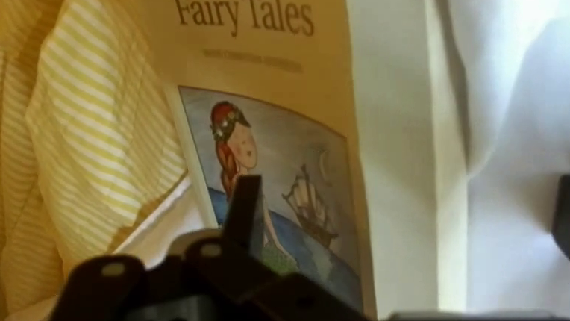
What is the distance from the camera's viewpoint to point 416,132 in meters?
0.145

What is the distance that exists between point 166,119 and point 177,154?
1.9 cm

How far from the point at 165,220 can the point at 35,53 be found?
0.184 m

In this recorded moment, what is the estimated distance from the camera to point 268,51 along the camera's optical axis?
0.558 ft

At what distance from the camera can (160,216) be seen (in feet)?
1.008

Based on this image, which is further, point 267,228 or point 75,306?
point 267,228

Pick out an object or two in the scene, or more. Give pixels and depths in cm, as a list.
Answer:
- thick book (269, 77): 17.5 cm

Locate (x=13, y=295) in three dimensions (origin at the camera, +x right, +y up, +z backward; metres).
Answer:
(-0.236, -0.117, -0.499)

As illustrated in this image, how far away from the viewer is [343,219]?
0.170 m

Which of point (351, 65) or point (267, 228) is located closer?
point (351, 65)

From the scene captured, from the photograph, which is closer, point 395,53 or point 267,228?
point 395,53

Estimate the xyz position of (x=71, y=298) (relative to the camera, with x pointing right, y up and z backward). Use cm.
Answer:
(-3.8, -2.5, -10.3)

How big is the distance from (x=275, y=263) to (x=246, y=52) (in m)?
0.087

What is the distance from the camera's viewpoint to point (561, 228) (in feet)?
0.507

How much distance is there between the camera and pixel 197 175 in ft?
0.818

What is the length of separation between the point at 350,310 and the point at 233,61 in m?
0.118

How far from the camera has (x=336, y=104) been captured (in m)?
0.154

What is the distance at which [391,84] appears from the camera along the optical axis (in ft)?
0.465
